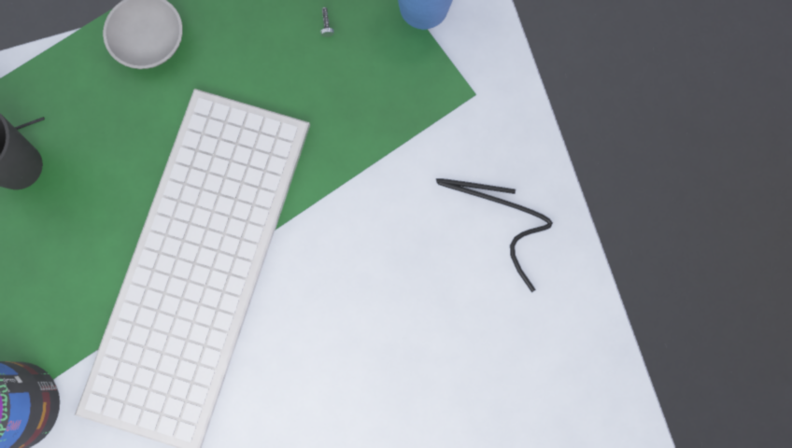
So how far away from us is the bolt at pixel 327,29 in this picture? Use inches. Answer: 34.4 inches.
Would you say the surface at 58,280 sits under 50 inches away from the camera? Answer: Yes.
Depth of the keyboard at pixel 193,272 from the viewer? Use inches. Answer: 32.4 inches.
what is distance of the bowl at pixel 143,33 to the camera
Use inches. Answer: 34.7 inches.
